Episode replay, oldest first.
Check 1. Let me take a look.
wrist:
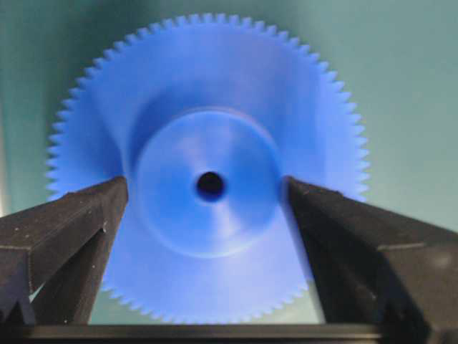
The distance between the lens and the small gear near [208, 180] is 18.1 cm.
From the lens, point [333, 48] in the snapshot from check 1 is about 19.3 cm away.
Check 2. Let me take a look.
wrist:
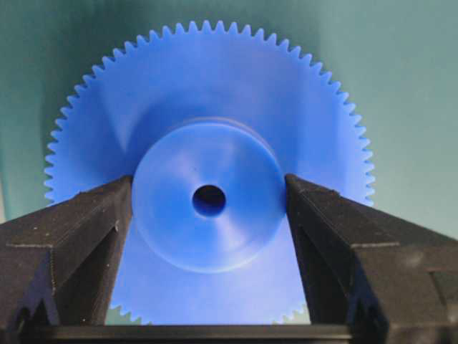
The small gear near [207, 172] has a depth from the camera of 16.1 cm.
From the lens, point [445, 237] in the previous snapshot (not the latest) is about 10.0 cm away.
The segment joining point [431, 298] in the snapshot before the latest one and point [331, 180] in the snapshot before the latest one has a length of 10.4 cm.
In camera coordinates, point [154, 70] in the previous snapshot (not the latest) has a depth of 17.6 cm.
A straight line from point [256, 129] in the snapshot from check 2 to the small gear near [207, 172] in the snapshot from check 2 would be 2.6 cm long.
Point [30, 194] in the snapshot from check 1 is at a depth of 19.5 cm.
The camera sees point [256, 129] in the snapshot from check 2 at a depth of 17.0 cm.
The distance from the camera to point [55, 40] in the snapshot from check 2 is 17.8 cm.
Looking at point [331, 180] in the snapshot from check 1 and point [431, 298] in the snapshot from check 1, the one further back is point [331, 180] in the snapshot from check 1.
